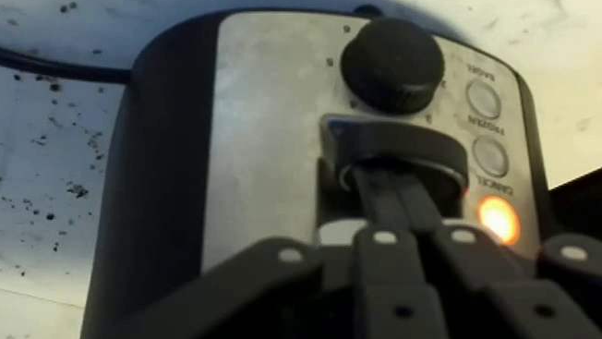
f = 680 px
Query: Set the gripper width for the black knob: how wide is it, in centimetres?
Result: about 2.9 centimeters
